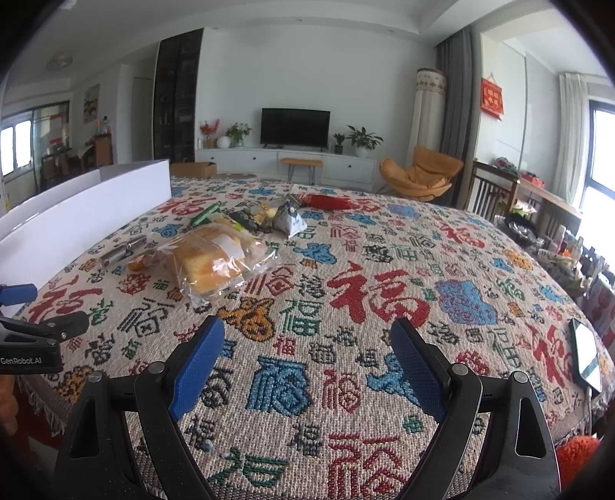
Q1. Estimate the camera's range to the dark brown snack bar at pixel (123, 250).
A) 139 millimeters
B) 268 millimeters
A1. B

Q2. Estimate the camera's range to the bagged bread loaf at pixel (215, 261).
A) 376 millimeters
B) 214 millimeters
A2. B

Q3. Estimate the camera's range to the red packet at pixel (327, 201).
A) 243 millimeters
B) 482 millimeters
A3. B

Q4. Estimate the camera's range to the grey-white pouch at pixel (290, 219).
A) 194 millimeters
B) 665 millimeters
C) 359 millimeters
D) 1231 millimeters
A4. C

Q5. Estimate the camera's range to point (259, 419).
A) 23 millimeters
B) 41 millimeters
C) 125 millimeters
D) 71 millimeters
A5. C

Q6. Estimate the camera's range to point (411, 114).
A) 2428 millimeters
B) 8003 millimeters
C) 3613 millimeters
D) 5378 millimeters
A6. A

